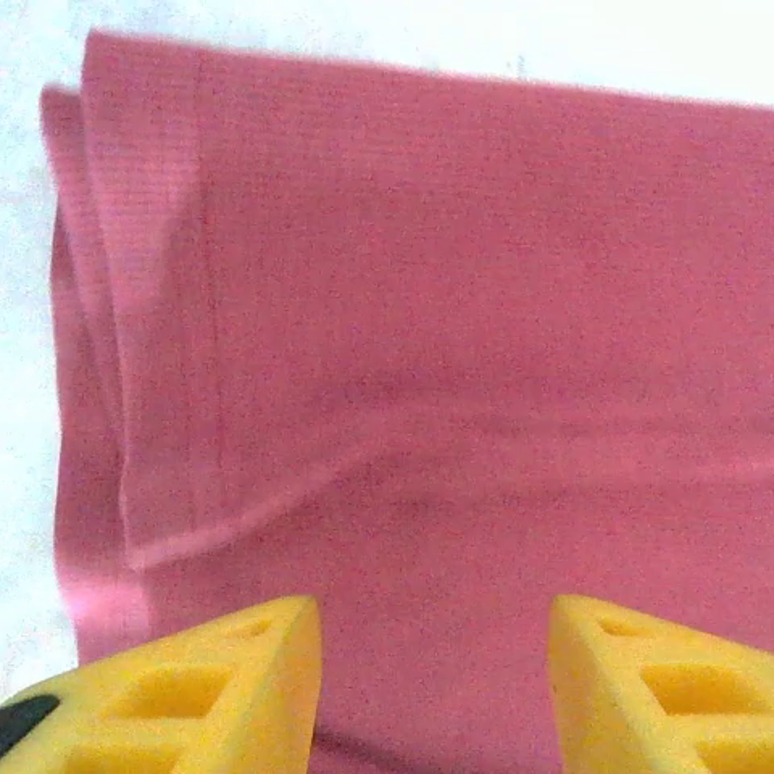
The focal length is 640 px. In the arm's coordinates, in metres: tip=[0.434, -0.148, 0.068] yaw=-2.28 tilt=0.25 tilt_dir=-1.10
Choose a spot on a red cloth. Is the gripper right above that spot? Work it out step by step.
Red cloth: pixel (537, 324)
Going straight down, the gripper lands at: (413, 509)
Gap right in the image ≈ 0.025 m
Gap up in the image ≈ 0.039 m
Image right, in the arm's axes = (cos(yaw), sin(yaw)) = (cos(-2.28), sin(-2.28)) = (-0.651, -0.759)
Image up, in the arm's axes = (-sin(yaw), cos(yaw)) = (0.759, -0.651)
Move = gap right * image right + gap up * image up = 0.025 * (-0.651, -0.759) + 0.039 * (0.759, -0.651) = (0.013, -0.044) m
Target = tip + move = (0.434, -0.148) + (0.013, -0.044) = (0.447, -0.192) m
Length of the move = sqrt(0.013^2 + (-0.044)^2) = 0.046 m
Lined up (within 0.02 m)? 0.046 >= 0.02, so no
